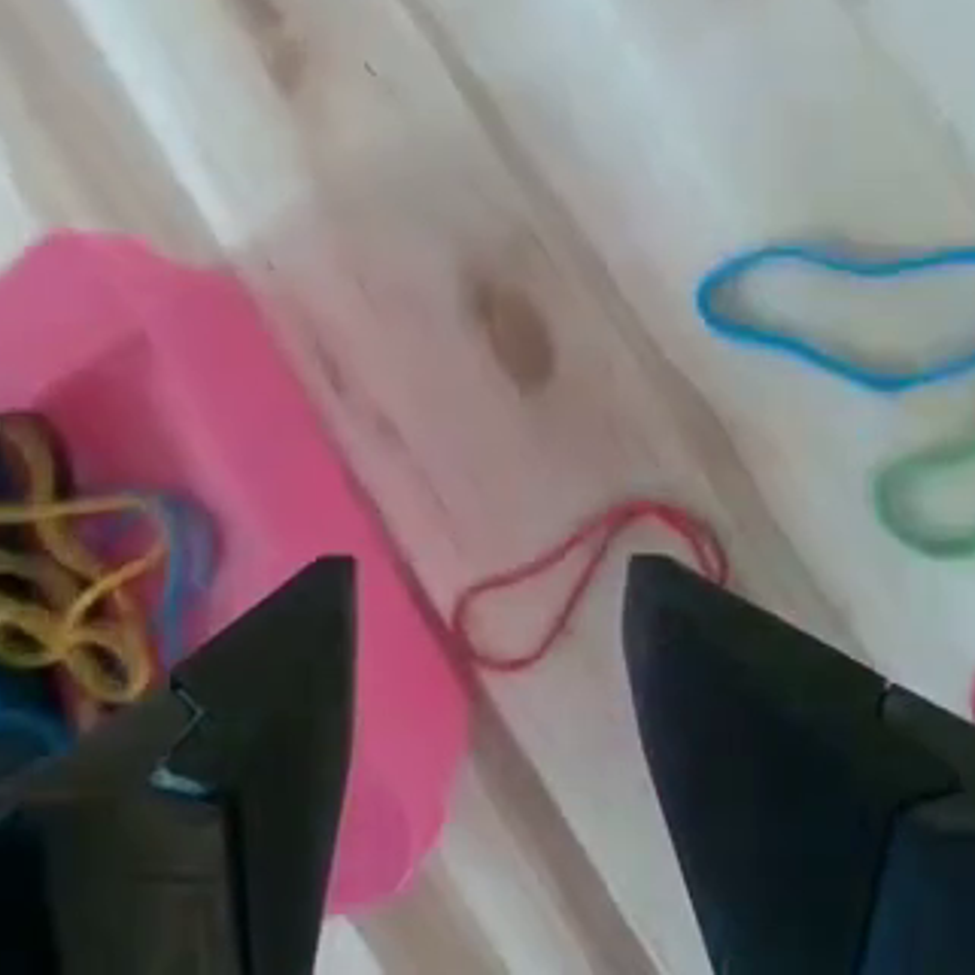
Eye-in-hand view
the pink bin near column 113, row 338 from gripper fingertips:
24 centimeters.
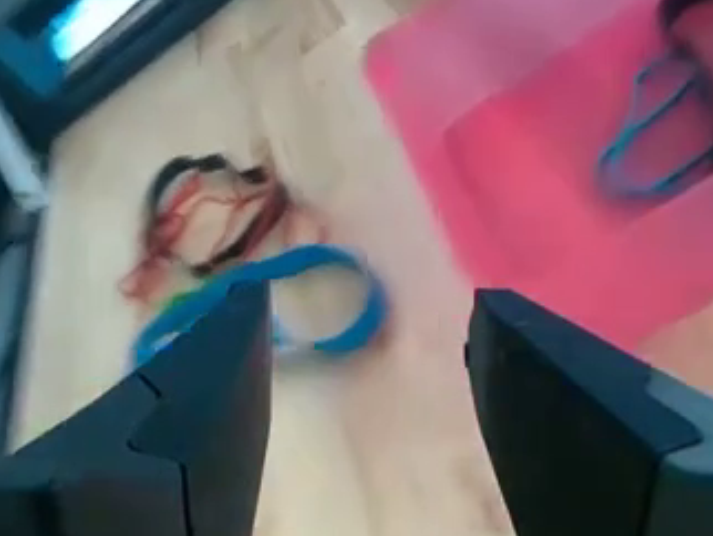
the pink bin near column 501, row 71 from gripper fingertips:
30 centimeters.
